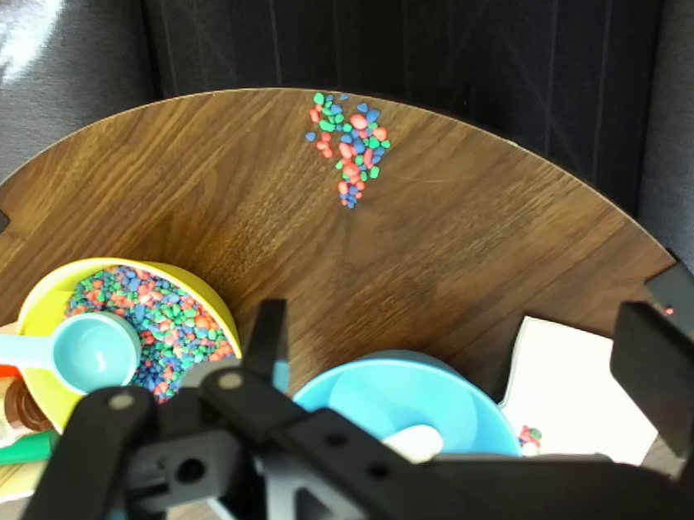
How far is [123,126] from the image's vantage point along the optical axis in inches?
17.17

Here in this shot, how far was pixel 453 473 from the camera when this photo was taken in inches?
3.58

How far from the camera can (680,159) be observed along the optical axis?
1067 millimetres

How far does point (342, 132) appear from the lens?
41.0 centimetres

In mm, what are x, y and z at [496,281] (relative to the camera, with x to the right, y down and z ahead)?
(107, 16, 432)

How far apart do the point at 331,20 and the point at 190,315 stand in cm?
108.1

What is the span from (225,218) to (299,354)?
0.123 meters

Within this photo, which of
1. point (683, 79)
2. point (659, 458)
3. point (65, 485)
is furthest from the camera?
point (683, 79)

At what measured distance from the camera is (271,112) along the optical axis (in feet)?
1.355

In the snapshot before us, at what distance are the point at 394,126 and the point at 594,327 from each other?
20.2 centimetres

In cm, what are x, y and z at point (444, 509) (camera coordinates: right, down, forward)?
(1.2, 3.1, 7.5)

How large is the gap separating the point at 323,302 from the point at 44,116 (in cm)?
95.1

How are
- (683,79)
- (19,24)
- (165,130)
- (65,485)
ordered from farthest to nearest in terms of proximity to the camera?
(19,24) > (683,79) > (165,130) > (65,485)

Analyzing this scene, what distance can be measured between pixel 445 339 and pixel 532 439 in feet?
0.341

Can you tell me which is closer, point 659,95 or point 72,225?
point 72,225

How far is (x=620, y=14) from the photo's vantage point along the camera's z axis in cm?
123.2

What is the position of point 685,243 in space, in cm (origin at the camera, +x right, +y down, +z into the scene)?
(60.0, -2.9, 108.5)

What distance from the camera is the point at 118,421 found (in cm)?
10.0

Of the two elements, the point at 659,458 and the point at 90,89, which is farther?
the point at 90,89

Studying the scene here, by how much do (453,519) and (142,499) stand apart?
5.7cm

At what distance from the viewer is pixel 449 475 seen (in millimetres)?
89

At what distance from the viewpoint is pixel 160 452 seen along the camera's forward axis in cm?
10.6
